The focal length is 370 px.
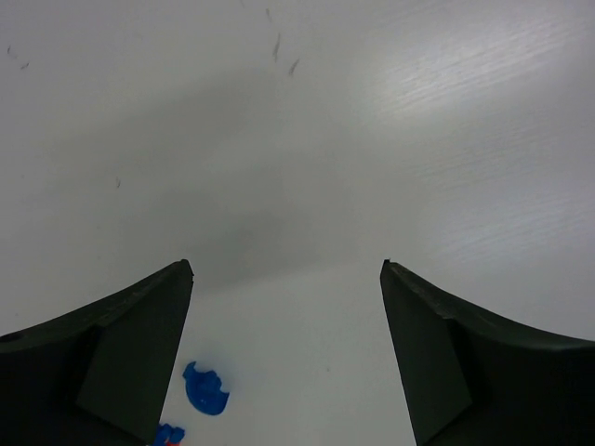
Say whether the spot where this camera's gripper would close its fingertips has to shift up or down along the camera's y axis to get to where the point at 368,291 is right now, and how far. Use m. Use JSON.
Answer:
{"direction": "down", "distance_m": 0.039}

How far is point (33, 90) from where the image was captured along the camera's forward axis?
273 mm

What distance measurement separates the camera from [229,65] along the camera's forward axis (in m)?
0.258

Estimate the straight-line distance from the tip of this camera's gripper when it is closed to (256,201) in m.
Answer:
0.147

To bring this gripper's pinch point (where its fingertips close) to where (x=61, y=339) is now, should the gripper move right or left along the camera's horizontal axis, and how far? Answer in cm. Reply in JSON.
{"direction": "left", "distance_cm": 4.0}

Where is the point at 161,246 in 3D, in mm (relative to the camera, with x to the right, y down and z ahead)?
(-119, 20, 308)

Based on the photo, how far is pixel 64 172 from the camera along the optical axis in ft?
0.960

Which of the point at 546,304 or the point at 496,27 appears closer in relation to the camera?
the point at 496,27

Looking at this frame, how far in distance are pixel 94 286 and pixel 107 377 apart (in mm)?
280

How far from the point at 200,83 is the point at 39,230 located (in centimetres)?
19.3

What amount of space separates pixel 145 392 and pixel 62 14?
276 mm

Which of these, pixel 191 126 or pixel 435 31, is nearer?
pixel 435 31

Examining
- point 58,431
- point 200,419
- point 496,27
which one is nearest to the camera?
point 58,431

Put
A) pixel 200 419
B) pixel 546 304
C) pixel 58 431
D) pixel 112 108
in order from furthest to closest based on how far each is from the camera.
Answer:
1. pixel 200 419
2. pixel 546 304
3. pixel 112 108
4. pixel 58 431

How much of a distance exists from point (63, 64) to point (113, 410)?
273 millimetres

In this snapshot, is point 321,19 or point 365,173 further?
point 365,173

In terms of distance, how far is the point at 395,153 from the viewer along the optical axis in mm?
269

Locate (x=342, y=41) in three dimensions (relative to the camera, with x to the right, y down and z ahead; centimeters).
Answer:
(2.8, -12.5, 24.8)

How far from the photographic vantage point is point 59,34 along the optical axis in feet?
0.851

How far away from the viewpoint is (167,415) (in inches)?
14.63

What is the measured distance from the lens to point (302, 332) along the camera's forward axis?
1.069 feet

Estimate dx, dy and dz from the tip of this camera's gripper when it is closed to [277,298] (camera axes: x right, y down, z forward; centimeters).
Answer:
(-1.4, 4.7, 16.7)

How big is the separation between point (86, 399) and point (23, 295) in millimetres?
335

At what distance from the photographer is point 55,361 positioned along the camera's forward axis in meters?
0.067

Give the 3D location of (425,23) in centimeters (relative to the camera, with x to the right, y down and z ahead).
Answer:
(8.3, -13.3, 24.0)

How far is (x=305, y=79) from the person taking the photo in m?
0.257

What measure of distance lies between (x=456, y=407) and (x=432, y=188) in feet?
0.721
